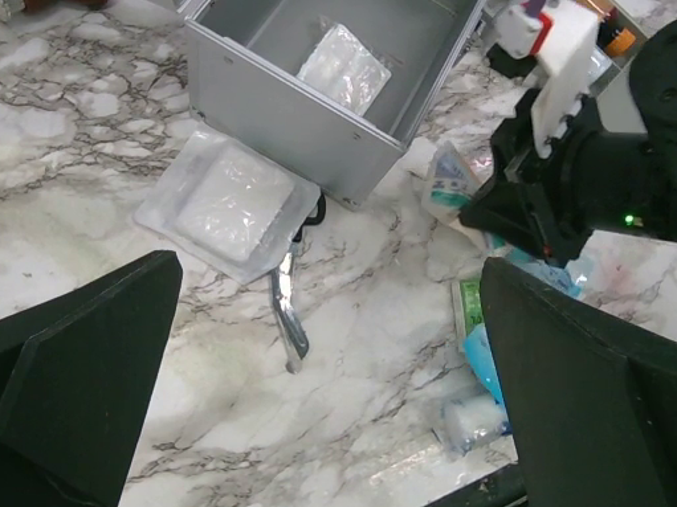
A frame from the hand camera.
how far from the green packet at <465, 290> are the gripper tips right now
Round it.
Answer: Something like 29 centimetres.
